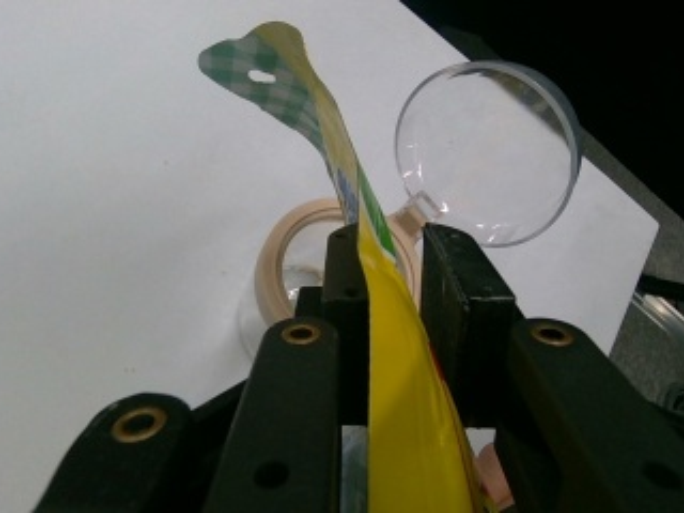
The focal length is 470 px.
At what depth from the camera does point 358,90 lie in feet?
1.26

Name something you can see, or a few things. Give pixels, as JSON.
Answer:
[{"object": "thin yellow foil", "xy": [325, 118]}]

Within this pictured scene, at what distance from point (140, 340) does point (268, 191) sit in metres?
0.13

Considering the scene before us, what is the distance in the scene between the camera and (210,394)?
0.863 ft

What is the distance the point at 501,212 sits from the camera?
0.20 meters

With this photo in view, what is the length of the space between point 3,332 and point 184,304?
91 mm

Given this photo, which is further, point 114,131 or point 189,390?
point 114,131

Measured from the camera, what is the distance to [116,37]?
1.085 feet

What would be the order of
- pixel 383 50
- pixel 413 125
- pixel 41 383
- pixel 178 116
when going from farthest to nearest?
pixel 383 50, pixel 178 116, pixel 41 383, pixel 413 125

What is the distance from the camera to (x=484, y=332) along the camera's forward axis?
78 millimetres

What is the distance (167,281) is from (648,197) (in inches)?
61.80

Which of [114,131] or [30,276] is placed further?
[114,131]

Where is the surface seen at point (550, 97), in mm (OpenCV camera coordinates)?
(76, -58, 167)

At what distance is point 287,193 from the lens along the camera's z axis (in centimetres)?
32.6

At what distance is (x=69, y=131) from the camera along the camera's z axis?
11.58 inches

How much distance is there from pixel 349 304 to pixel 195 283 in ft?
0.73

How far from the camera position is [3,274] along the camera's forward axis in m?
0.25

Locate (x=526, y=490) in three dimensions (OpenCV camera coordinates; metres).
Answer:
(0.027, 0.034, 0.066)
